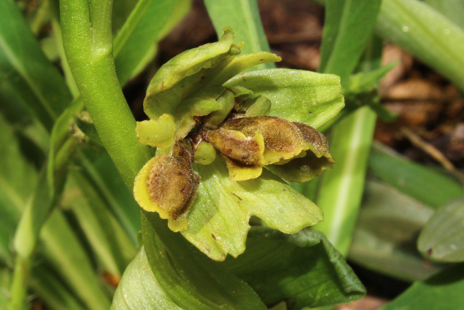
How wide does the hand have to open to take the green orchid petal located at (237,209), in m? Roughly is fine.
Around 0.01 m across.
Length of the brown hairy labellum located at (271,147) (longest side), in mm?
I make the brown hairy labellum located at (271,147) about 13 mm.
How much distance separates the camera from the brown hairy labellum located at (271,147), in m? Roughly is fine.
Roughly 0.07 m.
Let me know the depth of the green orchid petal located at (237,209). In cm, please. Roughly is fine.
That's 7 cm.
